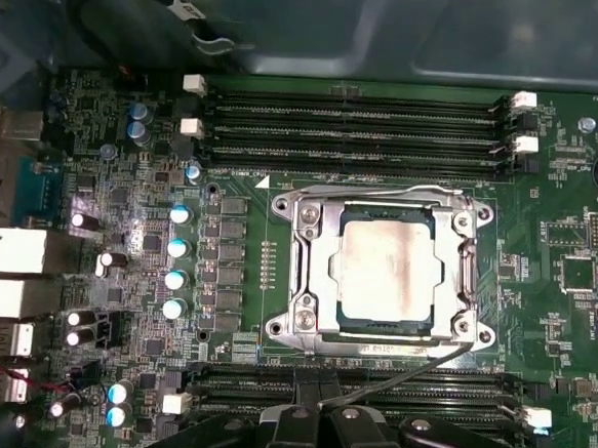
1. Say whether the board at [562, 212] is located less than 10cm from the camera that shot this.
No
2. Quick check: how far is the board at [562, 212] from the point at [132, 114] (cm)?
20.4
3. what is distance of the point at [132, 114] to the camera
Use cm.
18.2
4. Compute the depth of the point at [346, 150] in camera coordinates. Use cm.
19.0
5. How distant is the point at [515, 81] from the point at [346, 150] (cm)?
8.7
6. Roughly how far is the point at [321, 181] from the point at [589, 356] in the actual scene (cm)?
14.5
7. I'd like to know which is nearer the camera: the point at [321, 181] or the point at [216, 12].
point at [216, 12]
